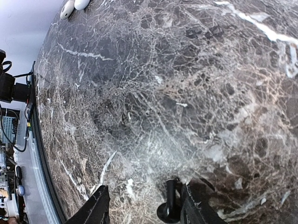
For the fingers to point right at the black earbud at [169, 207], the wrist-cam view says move down.
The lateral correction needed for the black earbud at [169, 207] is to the right.
